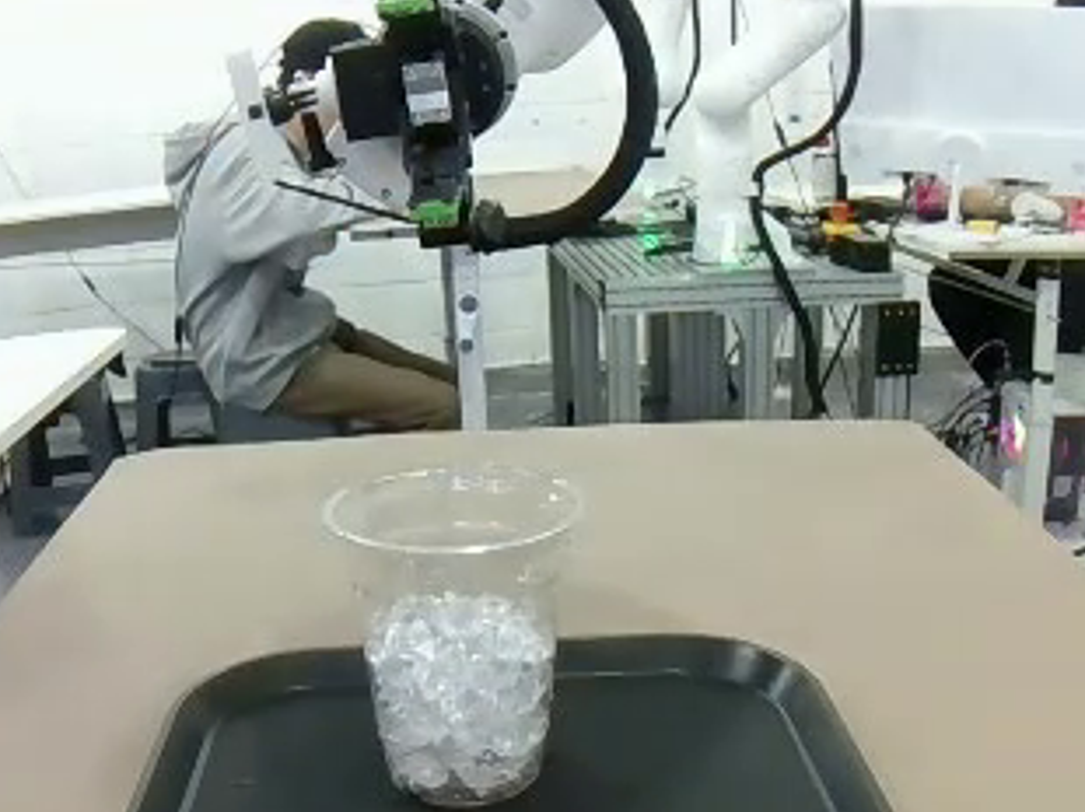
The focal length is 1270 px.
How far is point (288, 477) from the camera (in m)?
0.832
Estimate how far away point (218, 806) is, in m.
0.468
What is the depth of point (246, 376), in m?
2.434
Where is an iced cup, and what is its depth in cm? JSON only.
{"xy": [446, 603], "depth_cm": 41.2}
